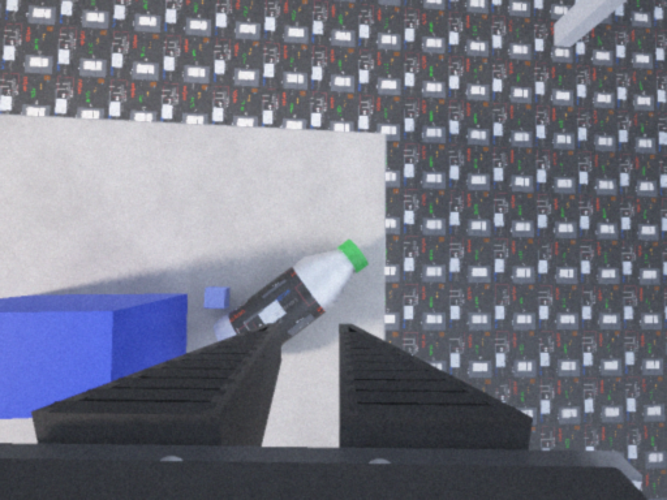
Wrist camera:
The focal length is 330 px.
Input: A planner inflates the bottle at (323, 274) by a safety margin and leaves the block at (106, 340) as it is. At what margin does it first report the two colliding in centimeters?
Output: 3.3 centimetres
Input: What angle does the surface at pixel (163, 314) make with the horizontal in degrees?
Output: 90°
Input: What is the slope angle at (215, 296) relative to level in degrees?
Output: 1°
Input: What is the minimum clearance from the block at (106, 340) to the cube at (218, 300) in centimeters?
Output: 2.0 centimetres
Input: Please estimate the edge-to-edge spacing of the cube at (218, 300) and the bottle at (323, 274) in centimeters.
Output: 0.6 centimetres
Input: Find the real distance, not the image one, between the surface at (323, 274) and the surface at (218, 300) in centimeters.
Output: 10.1 centimetres
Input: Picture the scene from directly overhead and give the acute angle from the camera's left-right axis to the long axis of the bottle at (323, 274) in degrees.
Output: 37°
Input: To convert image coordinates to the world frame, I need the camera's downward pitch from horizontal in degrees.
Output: 84°
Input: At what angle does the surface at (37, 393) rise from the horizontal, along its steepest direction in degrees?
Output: 0°
